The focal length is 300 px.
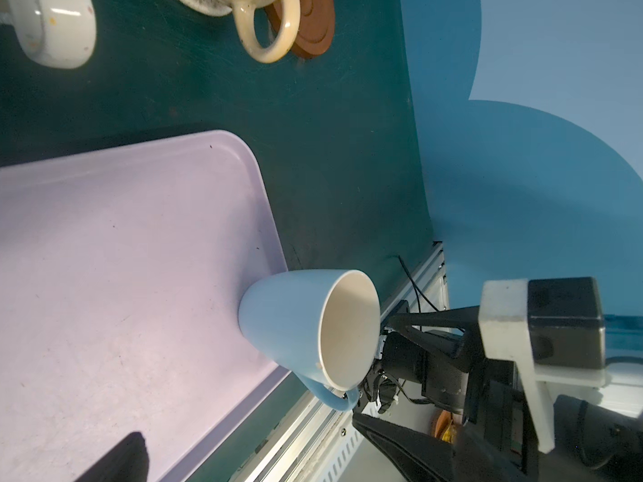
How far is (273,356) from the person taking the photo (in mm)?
238

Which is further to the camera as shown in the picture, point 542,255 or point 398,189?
point 542,255

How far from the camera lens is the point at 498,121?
1.770 feet

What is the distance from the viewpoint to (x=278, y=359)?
0.235 metres

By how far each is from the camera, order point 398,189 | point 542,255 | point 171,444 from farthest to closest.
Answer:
point 542,255 → point 398,189 → point 171,444

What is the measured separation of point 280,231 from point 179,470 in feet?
0.682

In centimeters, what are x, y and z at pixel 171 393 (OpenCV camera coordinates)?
(-11.3, 10.8, 21.3)

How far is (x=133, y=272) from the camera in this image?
0.646 feet

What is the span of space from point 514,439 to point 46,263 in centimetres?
29.5

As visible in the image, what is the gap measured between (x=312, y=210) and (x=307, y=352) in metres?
0.178

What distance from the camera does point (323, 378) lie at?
202 millimetres

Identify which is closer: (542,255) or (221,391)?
(221,391)

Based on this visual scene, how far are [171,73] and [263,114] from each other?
8.8 cm

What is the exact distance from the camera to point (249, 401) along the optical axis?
0.871ft

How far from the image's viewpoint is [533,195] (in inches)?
21.84

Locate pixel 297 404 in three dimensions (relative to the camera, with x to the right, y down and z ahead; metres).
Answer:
(-0.027, 0.170, 0.321)

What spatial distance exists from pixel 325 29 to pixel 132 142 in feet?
0.837

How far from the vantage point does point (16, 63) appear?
0.524 ft

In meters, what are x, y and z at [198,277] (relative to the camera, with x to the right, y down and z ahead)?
(-0.099, 0.028, 0.234)

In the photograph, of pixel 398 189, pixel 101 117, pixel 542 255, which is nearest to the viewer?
pixel 101 117

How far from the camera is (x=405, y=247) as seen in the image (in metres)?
0.540

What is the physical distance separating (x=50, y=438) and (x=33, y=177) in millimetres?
140

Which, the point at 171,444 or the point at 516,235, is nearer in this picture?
the point at 171,444
